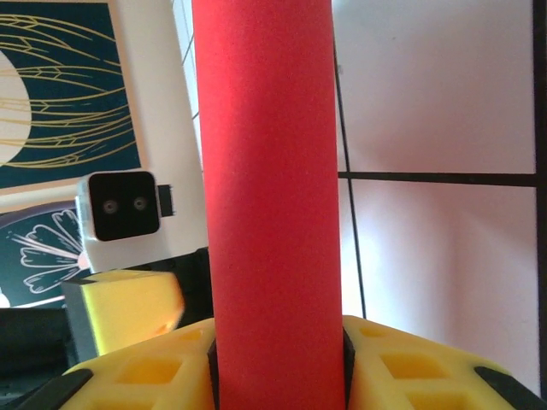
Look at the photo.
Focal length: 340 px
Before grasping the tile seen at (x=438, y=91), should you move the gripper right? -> yes
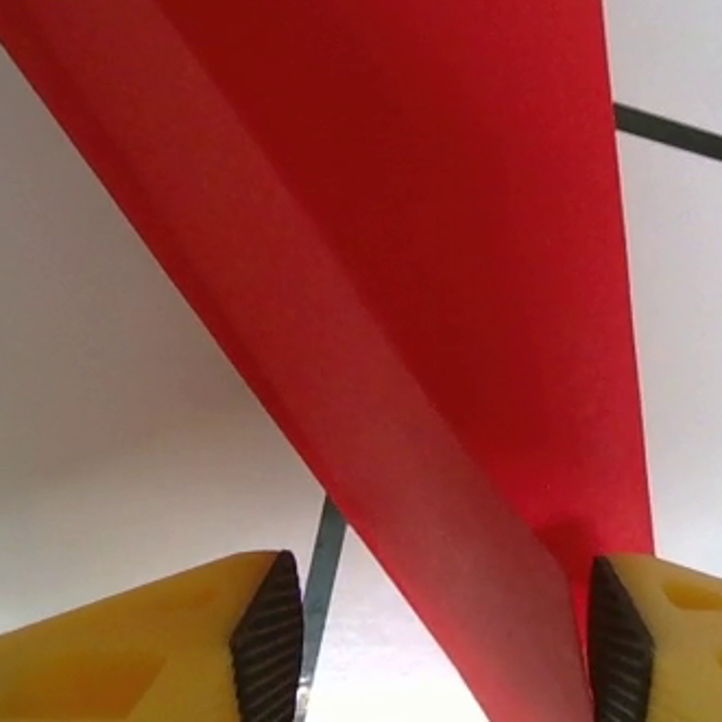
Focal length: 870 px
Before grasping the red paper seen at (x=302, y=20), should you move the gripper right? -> no
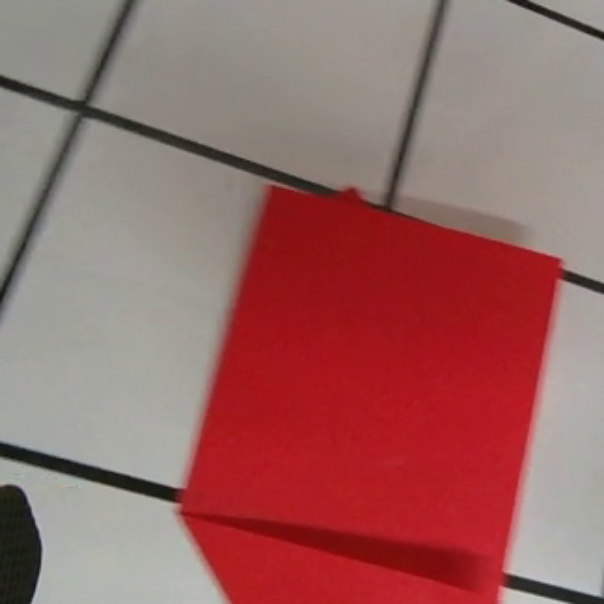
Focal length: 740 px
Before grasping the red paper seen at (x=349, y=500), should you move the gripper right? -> no
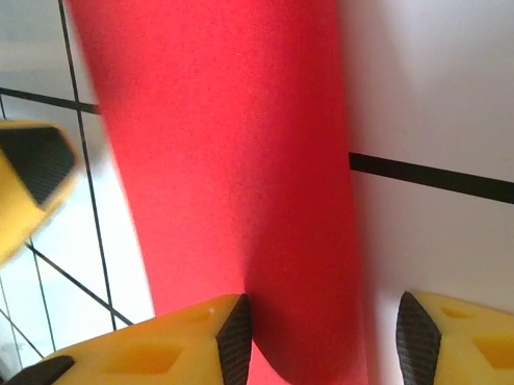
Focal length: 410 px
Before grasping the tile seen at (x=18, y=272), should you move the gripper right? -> no
